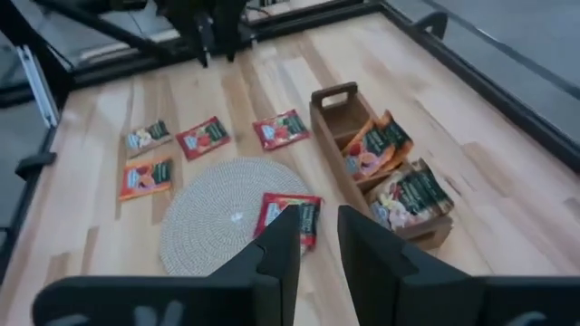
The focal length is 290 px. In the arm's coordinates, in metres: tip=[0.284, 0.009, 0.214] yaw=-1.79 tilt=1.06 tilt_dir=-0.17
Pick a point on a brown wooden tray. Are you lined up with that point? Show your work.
Brown wooden tray: at (339, 118)
Where the gripper would land if it went straight down: below the image
Gap right in the image ≈ 0.045 m
Gap up in the image ≈ 0.296 m
Image right, in the arm's axes = (cos(yaw), sin(yaw)) = (cos(-1.79), sin(-1.79)) = (-0.217, -0.976)
Image up, in the arm's axes = (-sin(yaw), cos(yaw)) = (0.976, -0.217)
Move = gap right · image right + gap up · image up = 0.045 · (-0.217, -0.976) + 0.296 · (0.976, -0.217) = (0.279, -0.108) m
New position = tip + move = (0.284, 0.009) + (0.279, -0.108) = (0.563, -0.099) m
Length of the move = √(0.279² + (-0.108)²) = 0.299 m
Lined up (within 0.02 m)? 0.299 ≥ 0.02, so no
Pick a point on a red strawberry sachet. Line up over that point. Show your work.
Red strawberry sachet: at (281, 129)
Where the gripper would land if it went straight down: below the image
Gap right in the image ≈ -0.048 m
Gap up in the image ≈ 0.288 m
Image right, in the arm's axes = (cos(yaw), sin(yaw)) = (cos(-1.79), sin(-1.79)) = (-0.217, -0.976)
Image up, in the arm's axes = (-sin(yaw), cos(yaw)) = (0.976, -0.217)
Move = gap right · image right + gap up · image up = -0.048 · (-0.217, -0.976) + 0.288 · (0.976, -0.217) = (0.292, -0.016) m
New position = tip + move = (0.284, 0.009) + (0.292, -0.016) = (0.576, -0.007) m
Length of the move = √(0.292² + (-0.016)²) = 0.292 m
Lined up before moving (within 0.02 m)? 0.292 ≥ 0.02, so no
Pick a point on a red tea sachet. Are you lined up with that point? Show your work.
Red tea sachet: at (206, 136)
Where the gripper would land if it went straight down: below the image
Gap right in the image ≈ -0.173 m
Gap up in the image ≈ 0.291 m
Image right, in the arm's axes = (cos(yaw), sin(yaw)) = (cos(-1.79), sin(-1.79)) = (-0.217, -0.976)
Image up, in the arm's axes = (-sin(yaw), cos(yaw)) = (0.976, -0.217)
Move = gap right · image right + gap up · image up = -0.173 · (-0.217, -0.976) + 0.291 · (0.976, -0.217) = (0.322, 0.106) m
New position = tip + move = (0.284, 0.009) + (0.322, 0.106) = (0.606, 0.115) m
Length of the move = √(0.322² + 0.106²) = 0.339 m
Lined up (within 0.02 m)? 0.339 ≥ 0.02, so no
